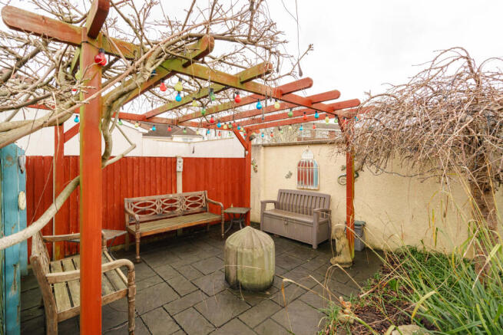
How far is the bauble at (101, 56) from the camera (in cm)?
122.0
